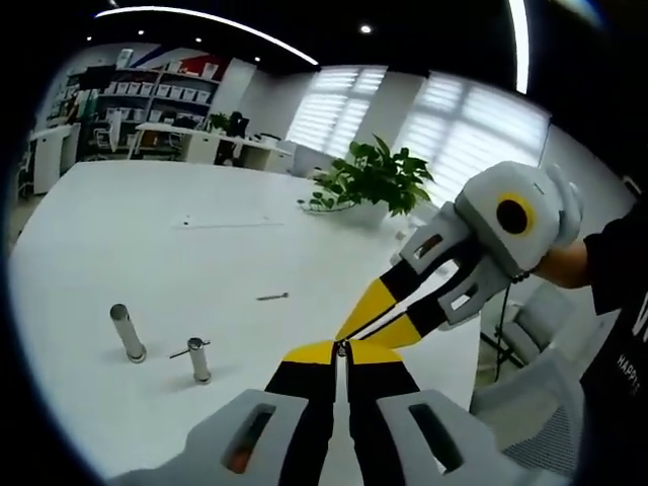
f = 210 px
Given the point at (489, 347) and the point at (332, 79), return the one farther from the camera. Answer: point at (332, 79)
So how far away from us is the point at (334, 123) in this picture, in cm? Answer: 329
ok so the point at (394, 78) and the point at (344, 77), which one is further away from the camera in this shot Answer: point at (344, 77)
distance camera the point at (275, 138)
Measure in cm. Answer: 358
